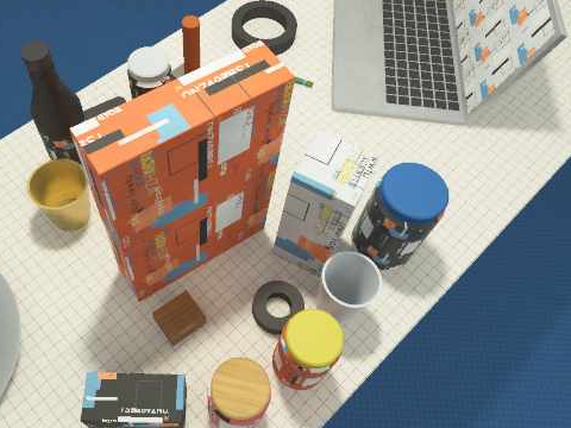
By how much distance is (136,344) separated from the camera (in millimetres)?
640

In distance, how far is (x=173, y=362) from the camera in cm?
63.6

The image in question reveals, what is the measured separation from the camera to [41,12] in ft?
5.585

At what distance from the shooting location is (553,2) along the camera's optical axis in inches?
28.74

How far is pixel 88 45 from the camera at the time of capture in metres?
1.657

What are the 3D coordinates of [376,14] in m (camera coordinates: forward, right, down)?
(0.949, 0.154, -0.342)

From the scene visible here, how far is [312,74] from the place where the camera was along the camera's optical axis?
88.2 centimetres

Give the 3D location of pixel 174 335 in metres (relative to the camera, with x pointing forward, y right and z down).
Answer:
(0.628, -0.131, 0.143)

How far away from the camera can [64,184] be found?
2.268 ft

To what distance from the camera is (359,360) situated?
0.669 meters

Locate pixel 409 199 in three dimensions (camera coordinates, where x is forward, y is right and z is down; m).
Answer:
(0.618, 0.135, -0.017)

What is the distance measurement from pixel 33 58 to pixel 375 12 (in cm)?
61.5

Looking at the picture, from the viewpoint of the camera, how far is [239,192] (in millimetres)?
595
